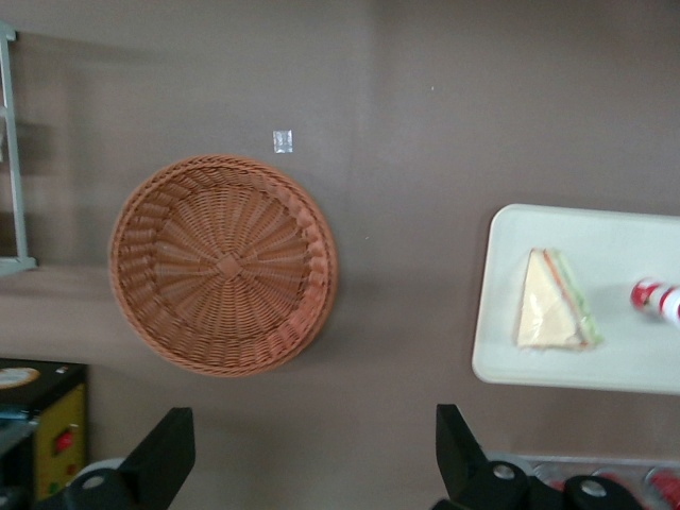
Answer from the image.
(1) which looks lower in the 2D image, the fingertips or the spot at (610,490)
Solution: The spot at (610,490).
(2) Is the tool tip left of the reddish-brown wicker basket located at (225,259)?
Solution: No.
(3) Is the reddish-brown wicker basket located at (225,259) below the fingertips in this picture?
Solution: No.
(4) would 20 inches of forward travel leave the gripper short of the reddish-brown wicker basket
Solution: No.
